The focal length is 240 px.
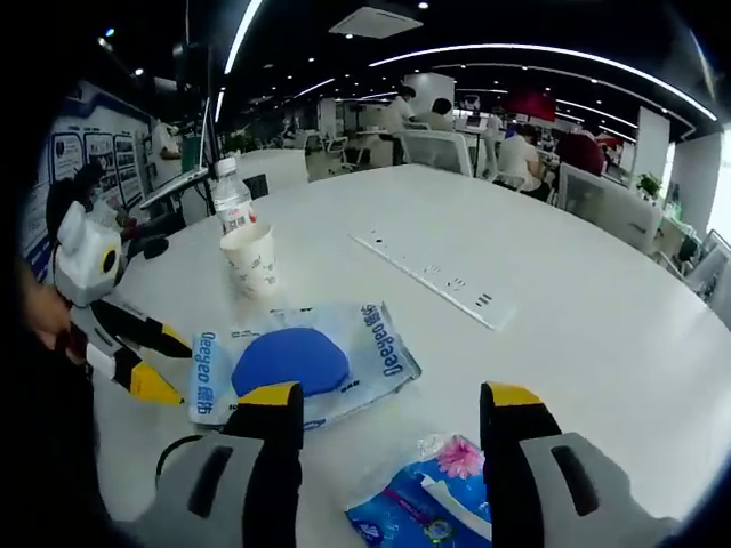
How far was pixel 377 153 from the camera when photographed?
12.011 ft

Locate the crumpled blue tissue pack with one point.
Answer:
[417, 514]

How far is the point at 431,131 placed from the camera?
2.788 ft

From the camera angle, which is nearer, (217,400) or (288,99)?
(217,400)

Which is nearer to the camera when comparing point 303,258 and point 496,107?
point 303,258

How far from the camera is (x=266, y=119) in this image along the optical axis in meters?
3.95

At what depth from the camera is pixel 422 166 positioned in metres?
0.99

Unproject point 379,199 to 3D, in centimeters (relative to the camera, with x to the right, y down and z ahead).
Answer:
(-1.5, -20.2, 59.7)

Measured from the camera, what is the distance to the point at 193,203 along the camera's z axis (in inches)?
56.46

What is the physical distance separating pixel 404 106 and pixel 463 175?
2.70 metres

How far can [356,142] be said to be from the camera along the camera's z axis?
4029mm

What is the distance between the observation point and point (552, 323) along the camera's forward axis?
248 mm

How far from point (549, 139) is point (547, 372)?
3094 mm

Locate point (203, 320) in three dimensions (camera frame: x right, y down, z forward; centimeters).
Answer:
(-24.8, 5.8, 25.8)

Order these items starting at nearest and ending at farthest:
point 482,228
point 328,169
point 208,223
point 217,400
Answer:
point 217,400 < point 482,228 < point 208,223 < point 328,169

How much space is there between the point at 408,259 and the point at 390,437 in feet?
0.84

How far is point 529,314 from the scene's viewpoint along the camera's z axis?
0.26 m

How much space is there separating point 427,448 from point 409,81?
567.4 cm
